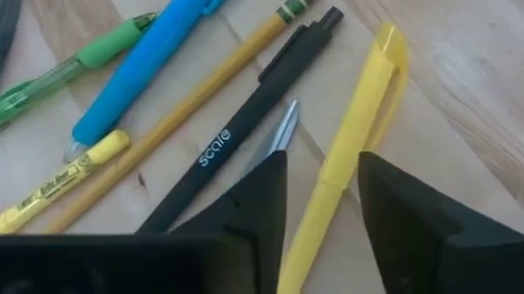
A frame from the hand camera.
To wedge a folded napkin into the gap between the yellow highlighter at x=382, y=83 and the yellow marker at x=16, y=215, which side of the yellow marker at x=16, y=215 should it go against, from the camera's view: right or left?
right
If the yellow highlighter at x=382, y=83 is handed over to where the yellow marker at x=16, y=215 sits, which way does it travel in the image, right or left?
left
